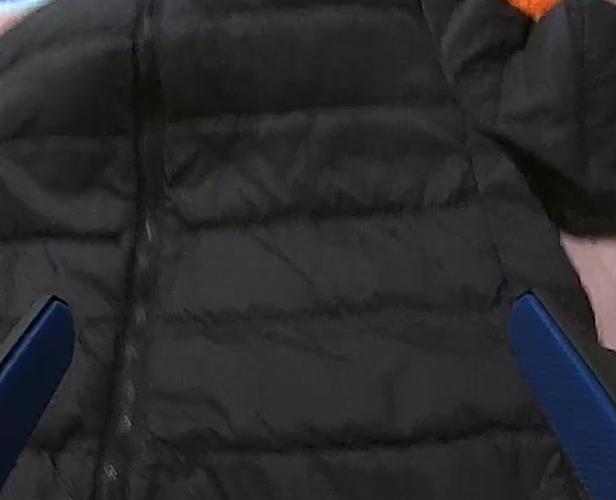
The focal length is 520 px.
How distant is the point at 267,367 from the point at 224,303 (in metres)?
0.045

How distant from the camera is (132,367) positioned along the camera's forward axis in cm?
23.2

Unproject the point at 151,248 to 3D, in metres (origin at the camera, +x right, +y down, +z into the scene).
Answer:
(-0.088, 0.001, 0.287)

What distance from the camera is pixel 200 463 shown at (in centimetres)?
19.5

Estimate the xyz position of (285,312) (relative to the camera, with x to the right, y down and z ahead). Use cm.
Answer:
(-1.1, 3.0, 24.5)

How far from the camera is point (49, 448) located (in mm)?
199

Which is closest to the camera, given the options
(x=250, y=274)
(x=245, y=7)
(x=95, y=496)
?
(x=95, y=496)

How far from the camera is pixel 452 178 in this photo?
28.8 centimetres

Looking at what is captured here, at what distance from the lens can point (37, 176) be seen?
0.296m

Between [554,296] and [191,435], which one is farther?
[554,296]

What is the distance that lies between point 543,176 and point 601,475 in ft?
0.787

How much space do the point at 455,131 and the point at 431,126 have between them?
0.051 ft

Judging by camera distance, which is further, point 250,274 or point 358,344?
point 250,274

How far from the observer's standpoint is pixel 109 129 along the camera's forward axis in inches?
11.93

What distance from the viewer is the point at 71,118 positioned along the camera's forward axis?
29.8cm

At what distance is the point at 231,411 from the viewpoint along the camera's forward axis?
20.9 cm

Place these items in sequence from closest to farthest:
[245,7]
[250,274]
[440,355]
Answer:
[440,355], [250,274], [245,7]

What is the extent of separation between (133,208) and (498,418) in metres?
0.228

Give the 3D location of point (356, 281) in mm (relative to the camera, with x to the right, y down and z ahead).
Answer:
(23, 15, 253)

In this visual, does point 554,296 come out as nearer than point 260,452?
No

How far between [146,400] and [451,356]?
0.435 ft

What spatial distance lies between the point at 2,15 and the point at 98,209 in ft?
2.261

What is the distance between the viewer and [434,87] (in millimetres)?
302
